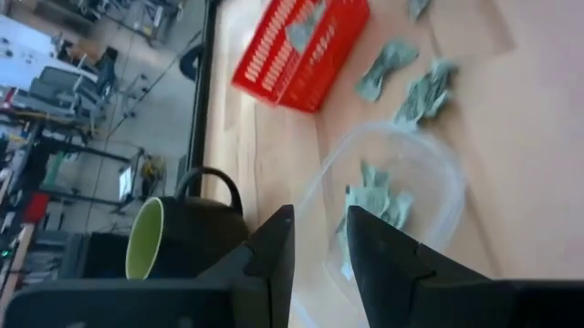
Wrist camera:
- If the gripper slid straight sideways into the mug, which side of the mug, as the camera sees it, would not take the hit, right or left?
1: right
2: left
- 2
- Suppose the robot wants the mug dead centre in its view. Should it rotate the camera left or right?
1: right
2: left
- 2
